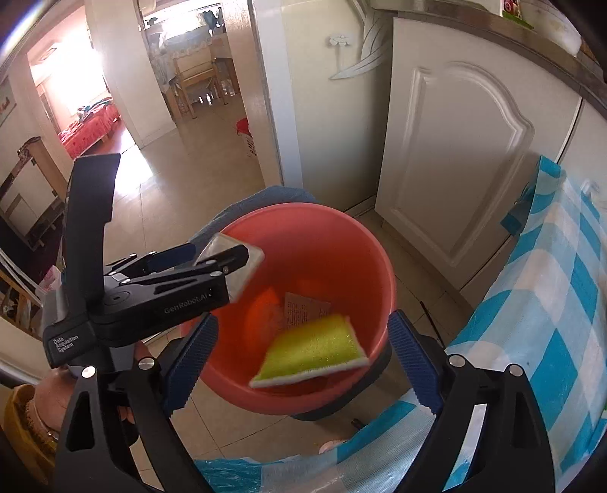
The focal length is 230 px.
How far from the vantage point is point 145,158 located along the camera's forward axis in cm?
154.7

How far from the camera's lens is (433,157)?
17.72 inches

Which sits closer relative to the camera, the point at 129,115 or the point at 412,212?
the point at 412,212

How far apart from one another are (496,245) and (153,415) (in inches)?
23.62

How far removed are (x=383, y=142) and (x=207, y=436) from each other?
42.89 inches

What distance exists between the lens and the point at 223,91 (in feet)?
6.323

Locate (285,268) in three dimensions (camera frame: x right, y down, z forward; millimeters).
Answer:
(-31, 27, 368)

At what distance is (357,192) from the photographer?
0.812 meters

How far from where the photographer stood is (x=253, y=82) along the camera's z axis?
0.404 metres

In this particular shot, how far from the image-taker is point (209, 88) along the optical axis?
1869 millimetres

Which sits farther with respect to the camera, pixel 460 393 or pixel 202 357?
pixel 202 357

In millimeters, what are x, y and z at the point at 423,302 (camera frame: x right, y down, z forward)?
(385, 166, 680)

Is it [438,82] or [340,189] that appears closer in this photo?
[438,82]

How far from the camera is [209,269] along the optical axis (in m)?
0.128

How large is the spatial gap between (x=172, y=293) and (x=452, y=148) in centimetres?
53.2

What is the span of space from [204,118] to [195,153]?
2.306 feet

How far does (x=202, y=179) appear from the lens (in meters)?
1.202

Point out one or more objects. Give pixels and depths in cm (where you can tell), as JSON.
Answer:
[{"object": "printed paper packet", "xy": [305, 309], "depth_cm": 38.7}, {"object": "yellow-green sponge", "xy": [313, 351]}, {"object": "orange wrapper", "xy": [266, 307], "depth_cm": 39.1}]
